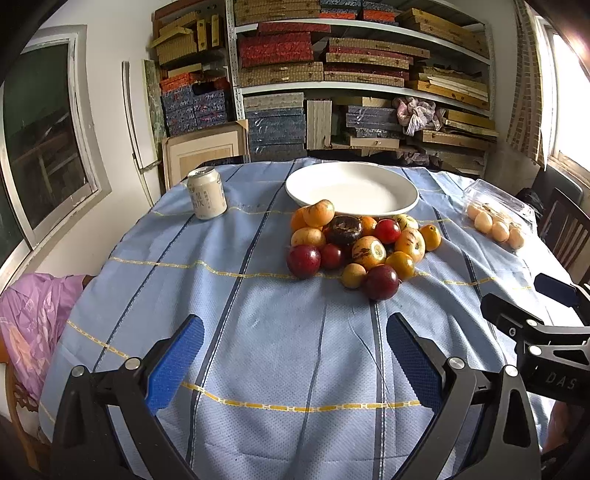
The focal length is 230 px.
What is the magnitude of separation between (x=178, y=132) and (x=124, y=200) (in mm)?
666

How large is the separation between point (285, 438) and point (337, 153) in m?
1.550

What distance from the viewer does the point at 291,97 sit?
3.983 feet

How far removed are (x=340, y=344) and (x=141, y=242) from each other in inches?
15.39

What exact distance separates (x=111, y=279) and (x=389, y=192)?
549 millimetres

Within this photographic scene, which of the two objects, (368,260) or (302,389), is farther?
(368,260)

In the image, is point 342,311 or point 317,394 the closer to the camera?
point 317,394

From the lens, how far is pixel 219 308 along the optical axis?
0.771 ft

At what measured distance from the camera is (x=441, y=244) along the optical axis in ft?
0.951

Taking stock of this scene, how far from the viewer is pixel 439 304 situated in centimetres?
21.9

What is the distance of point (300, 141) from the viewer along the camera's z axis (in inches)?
54.95

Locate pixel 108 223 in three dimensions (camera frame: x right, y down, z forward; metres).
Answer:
(-1.093, -0.161, 0.978)

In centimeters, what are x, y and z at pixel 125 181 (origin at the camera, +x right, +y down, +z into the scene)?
(-108.2, -43.9, 108.4)

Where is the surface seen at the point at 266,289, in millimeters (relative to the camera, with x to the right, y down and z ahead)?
(-34, 44, 257)

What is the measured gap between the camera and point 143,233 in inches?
15.15

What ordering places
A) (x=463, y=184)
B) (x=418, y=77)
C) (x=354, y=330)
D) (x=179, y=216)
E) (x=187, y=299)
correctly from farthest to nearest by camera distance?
(x=418, y=77) > (x=463, y=184) > (x=179, y=216) > (x=187, y=299) > (x=354, y=330)

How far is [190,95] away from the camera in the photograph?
121.2cm

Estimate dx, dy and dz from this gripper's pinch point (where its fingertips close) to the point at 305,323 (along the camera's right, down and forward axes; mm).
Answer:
(10, 37, 88)

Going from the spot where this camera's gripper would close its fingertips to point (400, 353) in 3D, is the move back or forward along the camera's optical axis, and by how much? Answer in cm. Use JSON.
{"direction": "back", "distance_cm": 4.1}

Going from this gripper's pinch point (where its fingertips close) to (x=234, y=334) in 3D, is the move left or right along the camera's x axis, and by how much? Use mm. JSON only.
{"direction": "left", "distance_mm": 61}

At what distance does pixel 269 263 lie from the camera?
29.2 centimetres

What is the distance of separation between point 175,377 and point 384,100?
172.5cm

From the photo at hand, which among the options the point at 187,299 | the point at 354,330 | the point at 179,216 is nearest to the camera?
the point at 354,330

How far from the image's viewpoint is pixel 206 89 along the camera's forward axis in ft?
4.192

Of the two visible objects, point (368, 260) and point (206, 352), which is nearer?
point (206, 352)

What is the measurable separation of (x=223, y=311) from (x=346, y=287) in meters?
0.141

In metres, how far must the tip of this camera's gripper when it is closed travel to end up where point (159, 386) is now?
0.087
